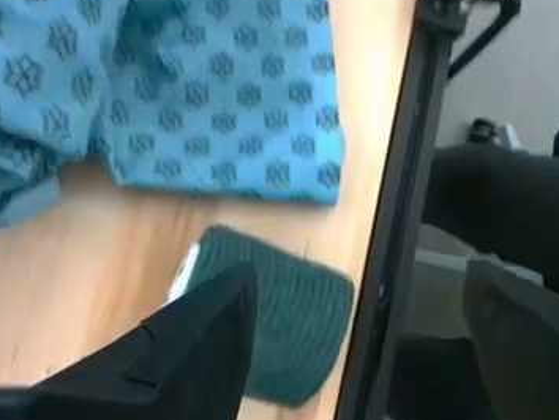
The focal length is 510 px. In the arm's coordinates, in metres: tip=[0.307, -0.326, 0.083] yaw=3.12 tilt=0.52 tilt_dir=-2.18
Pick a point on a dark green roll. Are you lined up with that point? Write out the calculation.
Dark green roll: pixel (269, 330)
Going straight down, the gripper lands at: (296, 262)
Gap right in the picture ≈ -0.011 m
Gap up in the picture ≈ -0.020 m
Picture right, in the arm's axes = (cos(yaw), sin(yaw)) = (cos(3.12), sin(3.12)) = (-1.000, 0.022)
Picture up, in the arm's axes = (-sin(yaw), cos(yaw)) = (-0.022, -1.000)
Move = gap right * picture right + gap up * picture up = -0.011 * (-1.000, 0.022) + (-0.020) * (-0.022, -1.000) = (0.011, 0.020) m
New position = tip + move = (0.307, -0.326) + (0.011, 0.020) = (0.318, -0.306) m
Length of the move = sqrt(0.011^2 + 0.020^2) = 0.023 m
Lined up (within 0.02 m)? 0.023 >= 0.02, so no
